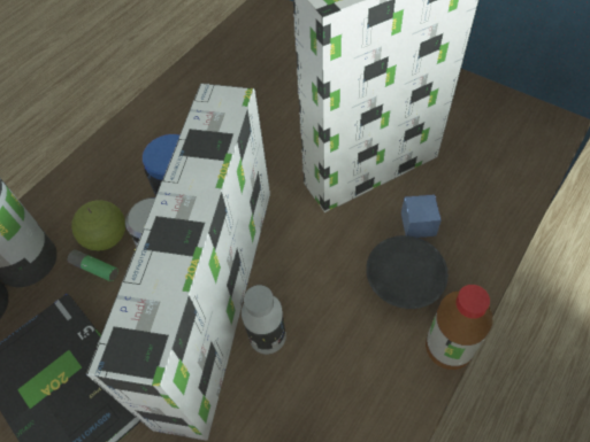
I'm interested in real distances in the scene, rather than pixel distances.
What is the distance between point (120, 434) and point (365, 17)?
49.8 centimetres

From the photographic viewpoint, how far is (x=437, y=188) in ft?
2.516

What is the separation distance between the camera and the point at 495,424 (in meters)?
1.198

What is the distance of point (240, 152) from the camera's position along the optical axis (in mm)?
583

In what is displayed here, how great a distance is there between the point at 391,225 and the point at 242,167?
243mm

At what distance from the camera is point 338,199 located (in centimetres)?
74.6

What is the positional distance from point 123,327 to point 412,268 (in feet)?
1.226

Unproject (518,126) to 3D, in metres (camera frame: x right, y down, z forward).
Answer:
(0.335, -0.142, 0.819)

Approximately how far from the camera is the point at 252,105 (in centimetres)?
60.5

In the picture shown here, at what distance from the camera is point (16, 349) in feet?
2.139

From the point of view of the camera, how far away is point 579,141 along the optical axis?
31.45 inches

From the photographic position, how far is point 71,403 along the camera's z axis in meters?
0.616

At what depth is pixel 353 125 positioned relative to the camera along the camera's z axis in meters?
0.633

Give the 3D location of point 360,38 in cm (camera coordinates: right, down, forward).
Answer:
(6.4, -17.7, 52.8)

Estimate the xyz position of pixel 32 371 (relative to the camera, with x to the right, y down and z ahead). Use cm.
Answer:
(-29.2, 16.7, 63.7)
